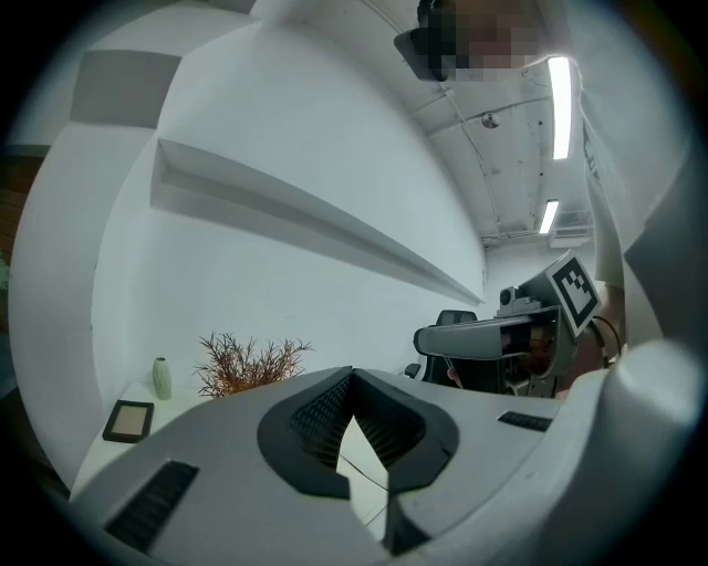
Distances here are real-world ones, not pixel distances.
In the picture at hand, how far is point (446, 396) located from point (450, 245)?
186.6cm

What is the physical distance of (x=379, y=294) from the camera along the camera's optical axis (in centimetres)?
100.4

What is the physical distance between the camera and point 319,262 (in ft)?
2.38

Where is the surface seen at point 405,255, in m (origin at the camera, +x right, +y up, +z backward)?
(0.343, 0.182, -1.088)

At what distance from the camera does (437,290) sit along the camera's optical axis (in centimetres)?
166.1

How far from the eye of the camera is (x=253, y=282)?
541 millimetres

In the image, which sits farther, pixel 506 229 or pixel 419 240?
pixel 506 229

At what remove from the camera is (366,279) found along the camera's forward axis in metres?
0.93

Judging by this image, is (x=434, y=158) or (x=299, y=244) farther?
(x=434, y=158)

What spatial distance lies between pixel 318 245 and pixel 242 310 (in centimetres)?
40.2

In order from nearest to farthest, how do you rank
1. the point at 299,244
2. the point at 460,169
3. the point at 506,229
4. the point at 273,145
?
the point at 273,145 < the point at 299,244 < the point at 460,169 < the point at 506,229

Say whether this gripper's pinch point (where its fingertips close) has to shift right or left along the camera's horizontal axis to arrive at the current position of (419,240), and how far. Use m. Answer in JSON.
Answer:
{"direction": "right", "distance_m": 0.437}

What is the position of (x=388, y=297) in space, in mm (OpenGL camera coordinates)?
(224, -97, -1065)

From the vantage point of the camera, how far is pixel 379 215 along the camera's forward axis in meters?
0.78

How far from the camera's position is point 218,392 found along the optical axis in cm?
22.6

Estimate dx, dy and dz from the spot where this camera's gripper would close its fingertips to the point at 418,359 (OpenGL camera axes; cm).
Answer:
(56.9, -63.8, -125.8)

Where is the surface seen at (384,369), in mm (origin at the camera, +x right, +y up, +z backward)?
(200, -578, -1028)

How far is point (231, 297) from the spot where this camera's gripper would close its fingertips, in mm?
565

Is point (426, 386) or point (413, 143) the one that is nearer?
point (426, 386)

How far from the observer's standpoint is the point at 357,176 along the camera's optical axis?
2.263ft

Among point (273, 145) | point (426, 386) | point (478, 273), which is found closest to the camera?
point (426, 386)

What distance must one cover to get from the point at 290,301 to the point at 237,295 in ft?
0.65

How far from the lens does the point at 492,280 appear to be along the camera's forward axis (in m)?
3.86

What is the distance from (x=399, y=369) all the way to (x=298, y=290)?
98.4 cm

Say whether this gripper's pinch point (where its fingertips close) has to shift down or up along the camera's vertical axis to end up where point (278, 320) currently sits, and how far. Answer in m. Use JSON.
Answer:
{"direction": "down", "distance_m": 0.089}

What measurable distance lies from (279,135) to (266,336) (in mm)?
724

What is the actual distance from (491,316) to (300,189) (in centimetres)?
518.7
